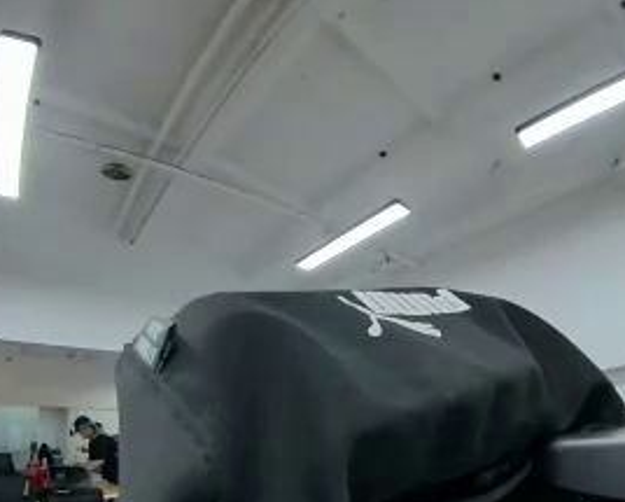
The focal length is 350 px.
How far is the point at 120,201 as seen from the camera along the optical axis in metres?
3.389

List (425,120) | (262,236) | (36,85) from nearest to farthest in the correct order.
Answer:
(36,85) < (425,120) < (262,236)

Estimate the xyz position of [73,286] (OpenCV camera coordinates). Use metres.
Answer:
(-2.366, 0.230, 3.063)

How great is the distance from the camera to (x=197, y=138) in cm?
264.3

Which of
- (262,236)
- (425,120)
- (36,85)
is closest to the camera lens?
(36,85)

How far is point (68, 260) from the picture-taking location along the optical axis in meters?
3.143

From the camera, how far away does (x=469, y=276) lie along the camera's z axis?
153.05 inches

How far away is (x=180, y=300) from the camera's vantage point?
12.678ft

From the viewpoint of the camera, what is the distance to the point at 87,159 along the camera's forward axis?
2.865 m

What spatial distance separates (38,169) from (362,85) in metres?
2.860

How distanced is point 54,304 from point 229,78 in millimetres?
2539

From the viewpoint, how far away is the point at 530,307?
333.3 cm

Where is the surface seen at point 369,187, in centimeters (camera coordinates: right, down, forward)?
(56.1, -63.0, 358.8)

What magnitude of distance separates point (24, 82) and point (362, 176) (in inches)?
108.42

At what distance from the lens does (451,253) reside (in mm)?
4138

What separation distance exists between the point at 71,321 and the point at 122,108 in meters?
1.988

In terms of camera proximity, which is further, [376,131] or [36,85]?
[376,131]

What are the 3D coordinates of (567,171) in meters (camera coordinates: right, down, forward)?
(2.443, -0.888, 3.175)

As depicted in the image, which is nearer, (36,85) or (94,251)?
(36,85)

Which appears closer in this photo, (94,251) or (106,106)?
(106,106)

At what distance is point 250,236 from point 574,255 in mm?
3443

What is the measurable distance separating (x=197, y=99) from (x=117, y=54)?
0.651 m

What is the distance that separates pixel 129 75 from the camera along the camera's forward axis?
237.4 centimetres
